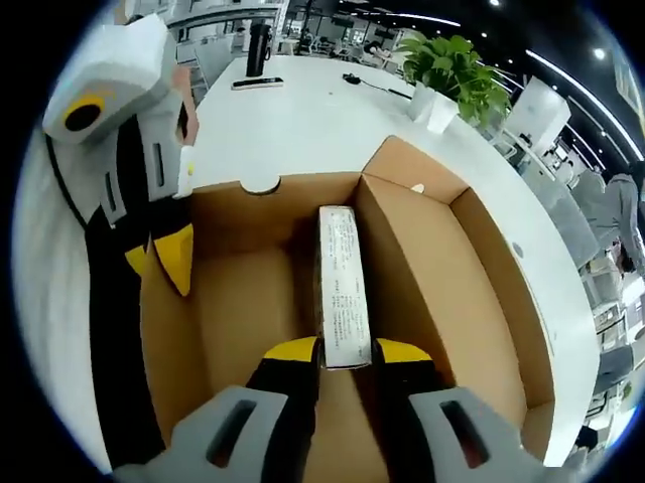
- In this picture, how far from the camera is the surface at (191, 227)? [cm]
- 11.9cm.
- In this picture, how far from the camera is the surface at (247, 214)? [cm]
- 15.1cm.
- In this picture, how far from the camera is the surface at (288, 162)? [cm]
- 29.8cm.
